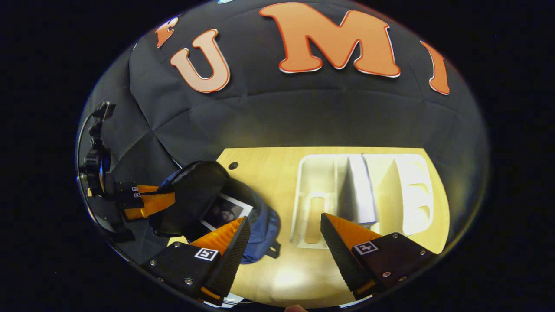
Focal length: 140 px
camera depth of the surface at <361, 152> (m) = 0.55
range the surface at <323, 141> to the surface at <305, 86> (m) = 0.30
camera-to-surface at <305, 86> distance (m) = 0.37
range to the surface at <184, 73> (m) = 0.37
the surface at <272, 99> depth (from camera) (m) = 0.45
